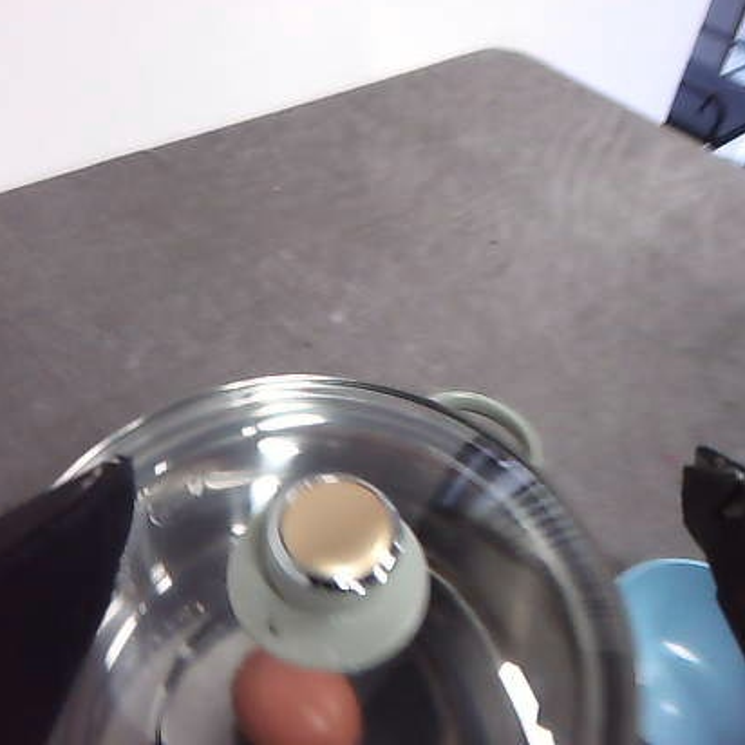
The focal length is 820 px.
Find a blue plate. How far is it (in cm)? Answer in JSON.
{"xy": [698, 691], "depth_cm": 44.2}
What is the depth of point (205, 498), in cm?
36.8
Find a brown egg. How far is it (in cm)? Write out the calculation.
Position in the image: (288, 704)
Edges: (232, 697), (357, 697)
Size in pixels = 357 - 232 = 125 px
Real size ~ 5.4 cm
Depth = focal length * real size / size in pixels = 820 * 5.4 / 125 = 35.4 cm
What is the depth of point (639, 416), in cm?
61.0
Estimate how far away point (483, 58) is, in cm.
104.9
